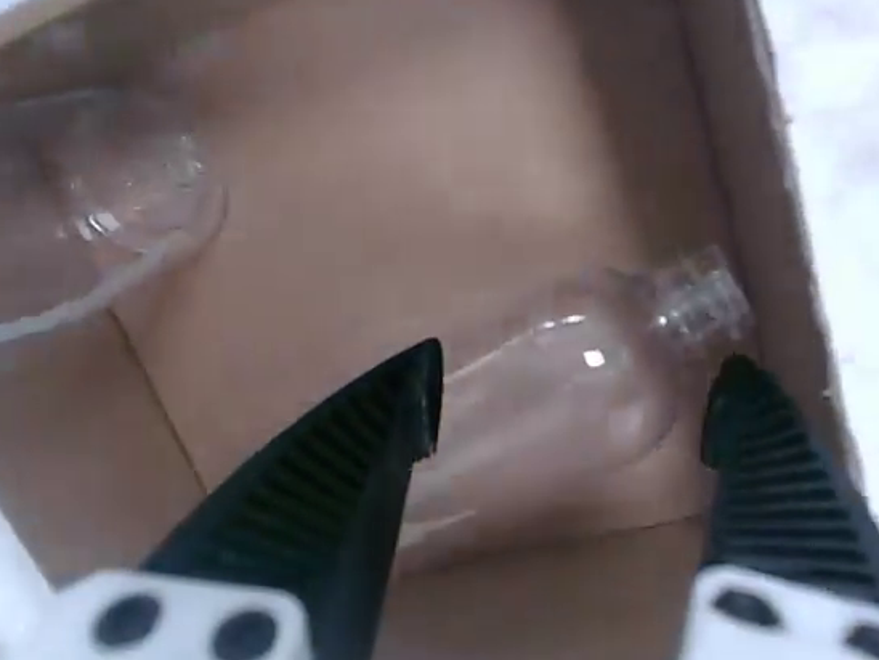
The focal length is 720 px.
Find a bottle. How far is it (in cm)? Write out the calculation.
Pixel: (567, 387)
Endpoints: (511, 310), (593, 474)
Span in pixels = sqrt((593 - 511)^2 + (474 - 310)^2) = 183 px
Real span: about 4.6 cm
Depth = focal length * real span / span in pixels = 720 * 4.6 / 183 = 18.1 cm
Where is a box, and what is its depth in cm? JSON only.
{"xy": [461, 105], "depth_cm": 15.7}
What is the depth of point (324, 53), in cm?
15.8
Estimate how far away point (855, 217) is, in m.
0.148
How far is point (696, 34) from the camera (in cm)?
13.9
